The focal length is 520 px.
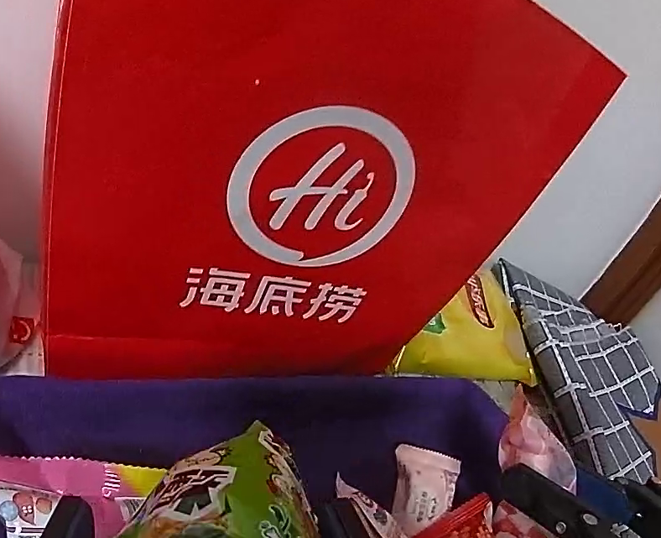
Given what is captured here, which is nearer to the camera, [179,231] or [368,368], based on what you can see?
[179,231]

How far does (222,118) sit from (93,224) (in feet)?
0.22

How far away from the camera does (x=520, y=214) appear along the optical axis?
0.26 m

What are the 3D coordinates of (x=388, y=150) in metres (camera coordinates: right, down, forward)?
(0.026, -0.050, 0.213)

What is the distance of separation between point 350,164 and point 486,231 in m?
0.09

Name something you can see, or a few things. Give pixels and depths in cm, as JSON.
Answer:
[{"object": "purple cloth", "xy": [299, 416], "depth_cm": 29.9}, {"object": "red paper bag", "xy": [299, 131], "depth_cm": 19.4}]

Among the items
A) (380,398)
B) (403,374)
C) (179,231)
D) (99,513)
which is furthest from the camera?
(403,374)

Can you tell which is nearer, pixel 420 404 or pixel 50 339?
pixel 50 339

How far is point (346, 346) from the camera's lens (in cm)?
30.3

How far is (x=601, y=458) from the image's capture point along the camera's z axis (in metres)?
0.37

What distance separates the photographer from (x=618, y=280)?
0.64 meters

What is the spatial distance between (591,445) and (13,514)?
417 millimetres

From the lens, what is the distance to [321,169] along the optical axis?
0.689 feet

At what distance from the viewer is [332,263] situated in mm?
249

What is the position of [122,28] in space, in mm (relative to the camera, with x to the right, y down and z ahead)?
(-59, -79, 141)

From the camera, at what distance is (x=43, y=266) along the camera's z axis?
0.642ft

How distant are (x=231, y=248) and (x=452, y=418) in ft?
0.69

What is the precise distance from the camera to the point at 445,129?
212 mm
